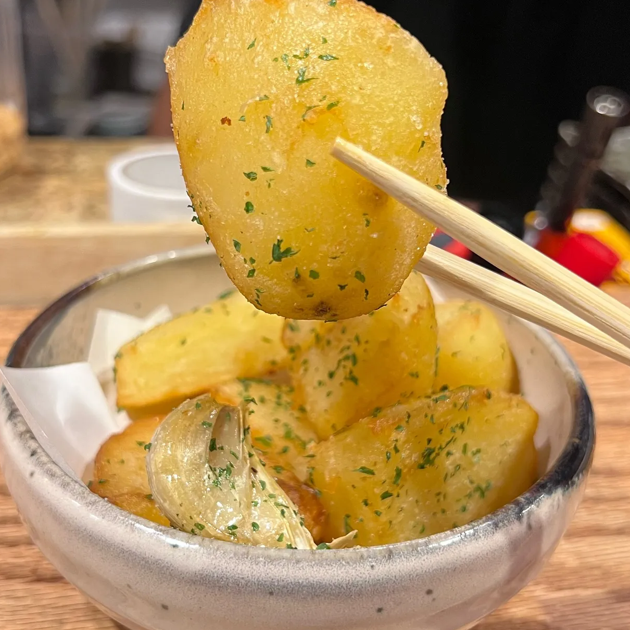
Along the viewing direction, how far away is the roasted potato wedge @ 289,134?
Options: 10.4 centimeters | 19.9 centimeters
19.9 centimeters
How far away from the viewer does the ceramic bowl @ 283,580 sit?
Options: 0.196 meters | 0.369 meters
0.196 meters
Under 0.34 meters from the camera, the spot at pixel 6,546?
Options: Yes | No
Yes
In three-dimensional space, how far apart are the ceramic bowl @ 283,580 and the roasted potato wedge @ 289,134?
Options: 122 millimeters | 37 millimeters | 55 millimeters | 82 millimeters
82 millimeters
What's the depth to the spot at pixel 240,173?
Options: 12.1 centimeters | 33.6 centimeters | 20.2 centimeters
20.2 centimeters
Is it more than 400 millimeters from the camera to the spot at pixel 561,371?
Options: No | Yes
No
